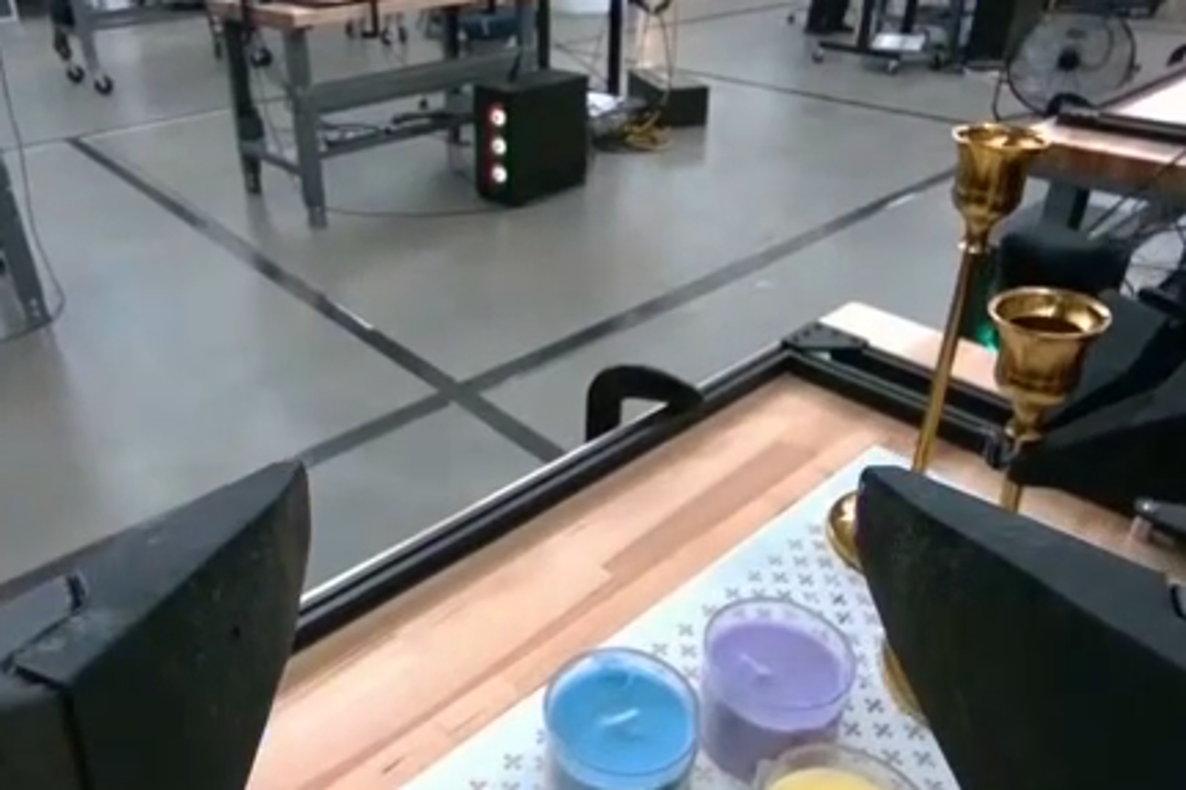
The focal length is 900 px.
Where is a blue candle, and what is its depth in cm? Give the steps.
Pixel: (617, 708)
Endpoints: (548, 748), (694, 748)
Size in the image = 694 - 548 = 146 px
Real size ≈ 4.6 cm
Distance = focal length · real size / size in the image = 900 · 4.6 / 146 = 28.4 cm
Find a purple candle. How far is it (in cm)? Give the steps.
Pixel: (777, 659)
Endpoints: (703, 690), (848, 690)
Size in the image = 848 - 703 = 145 px
Real size ≈ 4.8 cm
Distance = focal length · real size / size in the image = 900 · 4.8 / 145 = 29.8 cm
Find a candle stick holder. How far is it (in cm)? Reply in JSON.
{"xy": [1052, 323], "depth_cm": 27.8}
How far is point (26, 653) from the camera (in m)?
0.06
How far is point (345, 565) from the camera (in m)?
1.89
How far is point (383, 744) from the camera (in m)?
0.51
